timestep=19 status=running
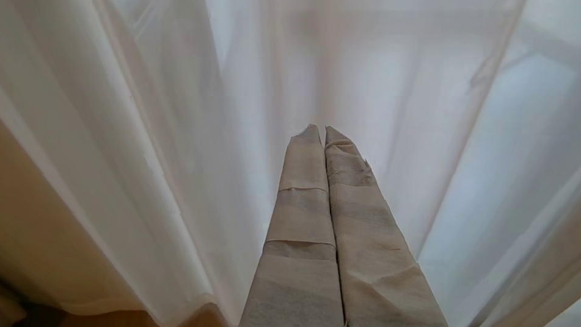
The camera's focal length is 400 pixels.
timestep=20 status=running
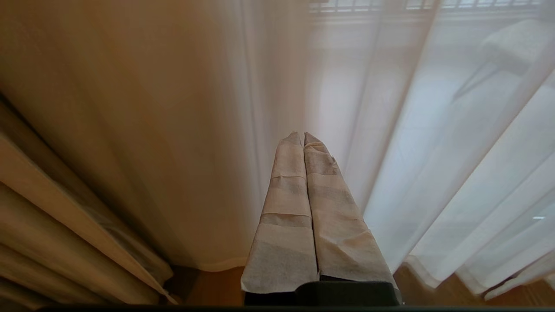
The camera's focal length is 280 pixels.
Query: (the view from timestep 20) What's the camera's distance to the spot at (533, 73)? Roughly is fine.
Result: Estimated at 53 cm.
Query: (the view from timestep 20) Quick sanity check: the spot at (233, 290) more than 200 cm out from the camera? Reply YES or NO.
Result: NO
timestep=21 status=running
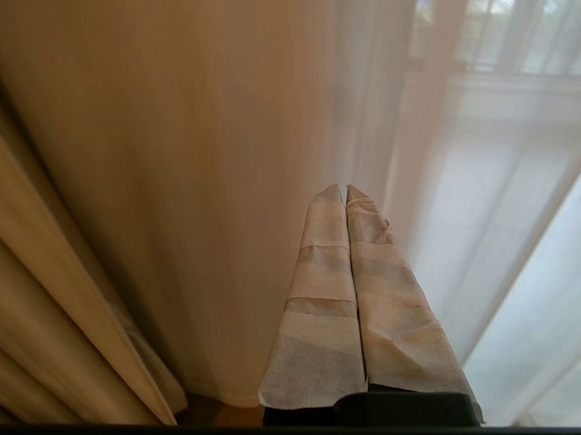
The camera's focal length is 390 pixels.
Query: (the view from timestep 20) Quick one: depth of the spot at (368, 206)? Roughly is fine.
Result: That's 85 cm.
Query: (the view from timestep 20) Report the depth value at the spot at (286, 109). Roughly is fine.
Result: Estimated at 61 cm.
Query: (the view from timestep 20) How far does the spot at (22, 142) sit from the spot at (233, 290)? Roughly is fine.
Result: I get 88 cm.
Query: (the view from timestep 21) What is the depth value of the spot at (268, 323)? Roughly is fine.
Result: It's about 91 cm away.
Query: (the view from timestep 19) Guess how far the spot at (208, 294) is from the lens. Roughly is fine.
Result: Roughly 110 cm from the viewpoint.
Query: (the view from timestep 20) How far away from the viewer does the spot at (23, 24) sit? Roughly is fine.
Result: It's roughly 47 cm from the lens.
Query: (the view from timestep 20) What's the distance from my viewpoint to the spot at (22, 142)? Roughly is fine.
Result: The depth is 54 cm.
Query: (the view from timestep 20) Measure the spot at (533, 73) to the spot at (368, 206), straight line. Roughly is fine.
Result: Best guess: 49 cm.
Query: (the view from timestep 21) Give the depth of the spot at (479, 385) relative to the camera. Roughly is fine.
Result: Its depth is about 97 cm.
